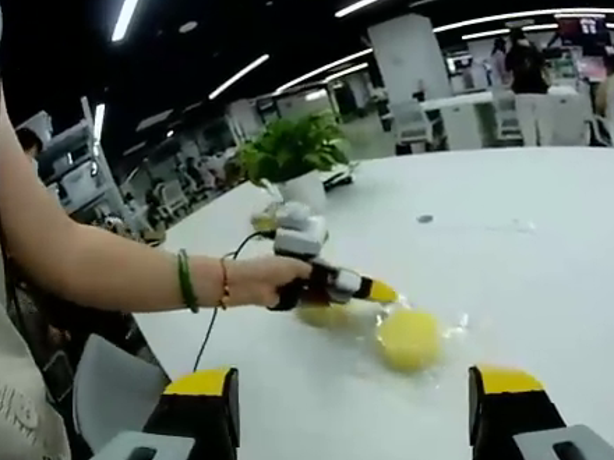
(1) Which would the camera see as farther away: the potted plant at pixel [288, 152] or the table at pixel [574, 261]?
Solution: The potted plant.
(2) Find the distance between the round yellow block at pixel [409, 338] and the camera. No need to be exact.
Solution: 31 centimeters.
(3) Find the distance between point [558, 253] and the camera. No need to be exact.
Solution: 35 centimeters.
